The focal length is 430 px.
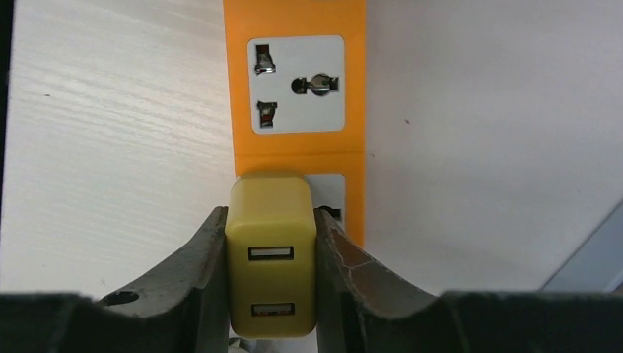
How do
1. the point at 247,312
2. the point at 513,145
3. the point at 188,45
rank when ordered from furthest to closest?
the point at 513,145 → the point at 188,45 → the point at 247,312

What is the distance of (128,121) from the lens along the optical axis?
0.589 ft

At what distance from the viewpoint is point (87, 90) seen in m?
0.175

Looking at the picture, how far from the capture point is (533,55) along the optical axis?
18.3 cm

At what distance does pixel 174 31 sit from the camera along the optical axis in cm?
17.0

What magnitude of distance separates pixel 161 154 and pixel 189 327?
13.4 cm

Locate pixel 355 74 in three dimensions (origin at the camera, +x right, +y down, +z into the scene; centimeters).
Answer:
(1.5, -3.5, 14.7)

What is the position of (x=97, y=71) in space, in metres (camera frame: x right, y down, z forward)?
(-0.091, -0.045, 0.173)

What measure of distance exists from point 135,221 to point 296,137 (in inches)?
3.70

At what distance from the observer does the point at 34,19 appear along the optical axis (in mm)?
165

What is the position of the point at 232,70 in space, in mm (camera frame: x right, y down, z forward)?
(-27, -36, 144)

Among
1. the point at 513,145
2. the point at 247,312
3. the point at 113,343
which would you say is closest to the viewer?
the point at 113,343

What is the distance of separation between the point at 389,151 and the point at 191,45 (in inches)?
3.79

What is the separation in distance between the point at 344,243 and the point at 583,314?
75 mm

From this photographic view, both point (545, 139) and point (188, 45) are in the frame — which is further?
point (545, 139)

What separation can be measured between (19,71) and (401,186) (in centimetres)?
17.4

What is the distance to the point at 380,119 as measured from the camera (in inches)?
7.35

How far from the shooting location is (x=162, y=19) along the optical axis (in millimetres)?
169

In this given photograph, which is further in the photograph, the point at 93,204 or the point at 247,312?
the point at 93,204

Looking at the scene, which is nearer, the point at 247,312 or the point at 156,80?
the point at 247,312

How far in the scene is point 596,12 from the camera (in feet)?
0.590

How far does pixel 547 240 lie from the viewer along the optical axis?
20.8cm

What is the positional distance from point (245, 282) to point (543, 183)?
0.150 metres
